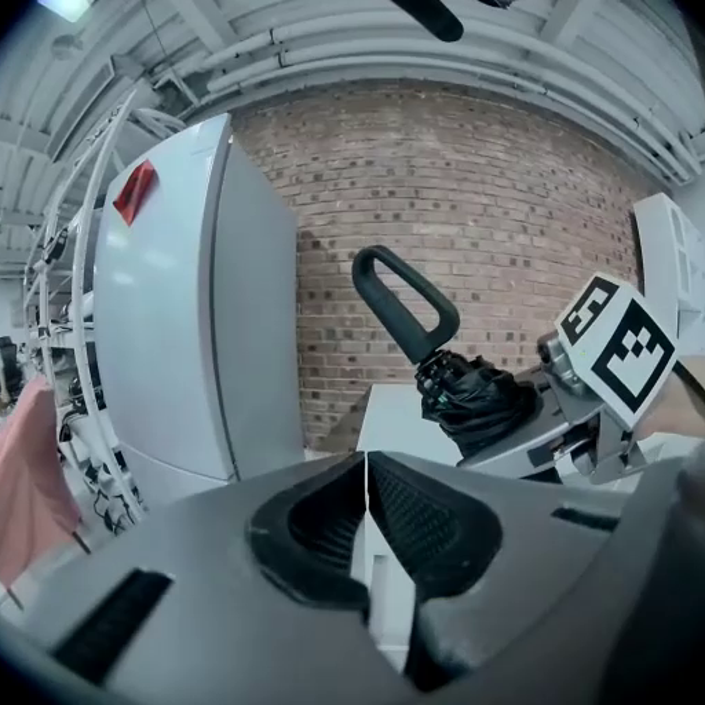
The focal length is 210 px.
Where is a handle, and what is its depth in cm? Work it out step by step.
Pixel: (419, 343)
Edges: (366, 247), (440, 345)
Size in the image = √((440 - 366)² + (345 - 247)²) = 123 px
Physical size ≈ 10.7 cm
Distance from the camera = focal length × physical size / size in the image = 210 × 10.7 / 123 = 18.3 cm
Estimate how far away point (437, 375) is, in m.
0.172
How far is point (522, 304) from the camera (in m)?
0.820
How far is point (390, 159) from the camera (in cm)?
76.6
